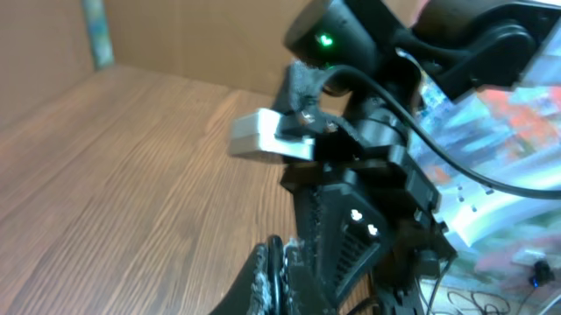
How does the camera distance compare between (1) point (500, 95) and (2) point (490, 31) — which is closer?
(2) point (490, 31)

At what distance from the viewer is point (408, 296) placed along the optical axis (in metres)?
0.416

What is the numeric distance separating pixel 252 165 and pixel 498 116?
0.791 meters

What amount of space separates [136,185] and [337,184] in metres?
0.464

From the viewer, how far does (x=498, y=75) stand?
195mm

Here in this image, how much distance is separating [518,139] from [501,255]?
2.101ft

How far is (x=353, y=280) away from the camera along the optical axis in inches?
7.23

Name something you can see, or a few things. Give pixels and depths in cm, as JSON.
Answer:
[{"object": "plain brown board", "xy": [202, 35], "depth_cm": 78.9}]

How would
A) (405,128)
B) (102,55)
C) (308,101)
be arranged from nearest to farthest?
(308,101)
(405,128)
(102,55)

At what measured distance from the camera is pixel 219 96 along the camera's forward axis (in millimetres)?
829

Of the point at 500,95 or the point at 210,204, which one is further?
the point at 500,95

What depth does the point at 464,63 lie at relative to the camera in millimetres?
187

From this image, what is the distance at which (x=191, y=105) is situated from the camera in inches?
30.10

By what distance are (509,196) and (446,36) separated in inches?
8.78

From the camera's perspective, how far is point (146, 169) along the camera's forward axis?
0.561 metres

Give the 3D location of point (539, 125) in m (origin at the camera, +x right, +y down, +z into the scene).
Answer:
(0.805, -0.101, 0.879)

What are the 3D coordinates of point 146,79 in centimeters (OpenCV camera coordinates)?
(-39.2, -23.0, 82.7)

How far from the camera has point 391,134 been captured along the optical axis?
209 millimetres
